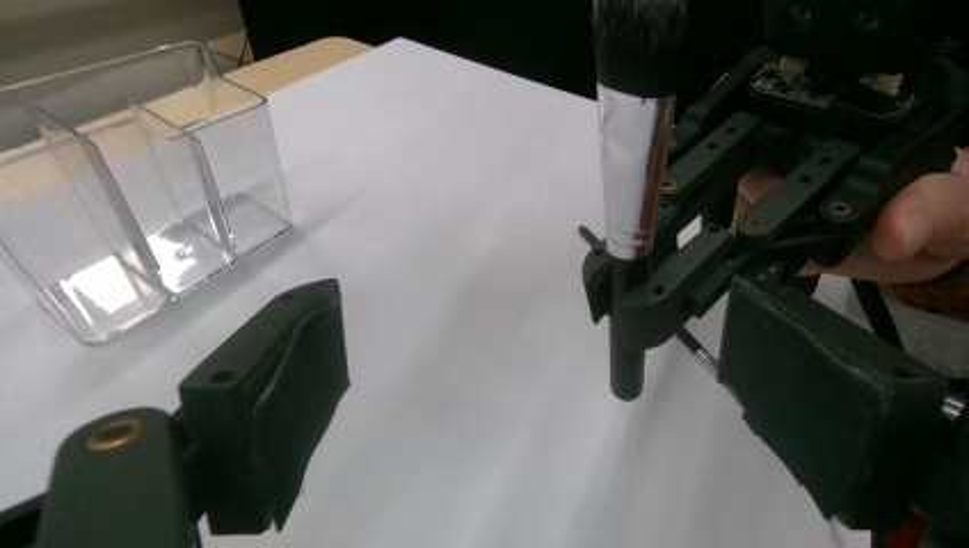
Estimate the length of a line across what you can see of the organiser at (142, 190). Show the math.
Actual span ≈ 12.3 cm
Edges: (106, 64), (167, 305)
Apparent span = √((167 − 106)² + (305 − 64)²) = 249 px
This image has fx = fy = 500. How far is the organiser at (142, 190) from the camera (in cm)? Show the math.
Depth = focal length × actual span / apparent span = 500 × 12.3 / 249 = 24.7 cm
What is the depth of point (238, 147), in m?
0.26
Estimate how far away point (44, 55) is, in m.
1.15
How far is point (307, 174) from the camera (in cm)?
35.9
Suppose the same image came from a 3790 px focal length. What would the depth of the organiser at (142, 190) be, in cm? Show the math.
Depth = focal length × actual span / apparent span = 3790 × 12.3 / 249 = 187.2 cm
